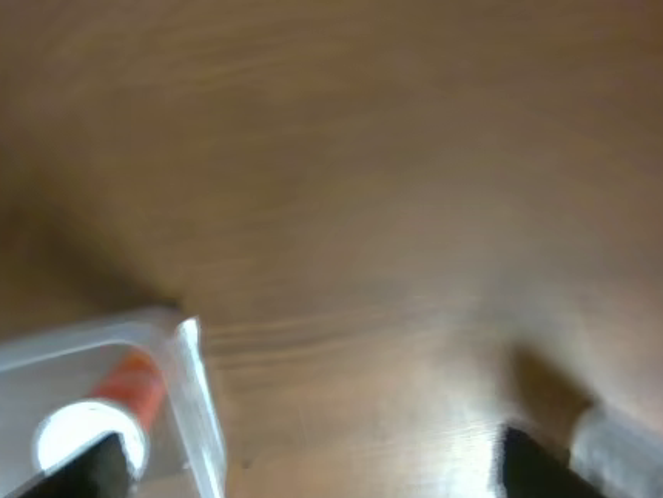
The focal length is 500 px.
(1) With 260 millimeters more along my pointing direction, would I still be short of the white bottle? Yes or no?
Solution: no
(2) sideways + vertical offset from gripper axis to the white bottle
Solution: right 192 millimeters, then down 140 millimeters
